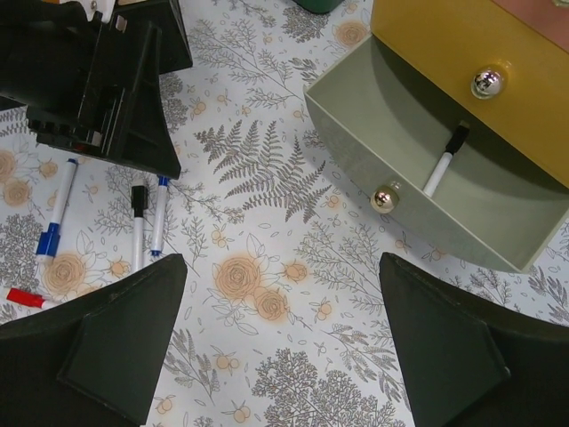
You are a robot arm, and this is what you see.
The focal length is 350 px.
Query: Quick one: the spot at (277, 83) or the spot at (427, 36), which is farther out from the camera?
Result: The spot at (277, 83)
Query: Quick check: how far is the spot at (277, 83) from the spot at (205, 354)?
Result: Approximately 297 millimetres
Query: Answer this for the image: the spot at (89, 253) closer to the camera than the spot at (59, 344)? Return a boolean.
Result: False
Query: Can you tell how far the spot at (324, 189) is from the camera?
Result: Approximately 363 millimetres
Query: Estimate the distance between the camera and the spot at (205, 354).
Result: Approximately 320 millimetres
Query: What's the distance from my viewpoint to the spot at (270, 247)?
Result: Approximately 346 millimetres
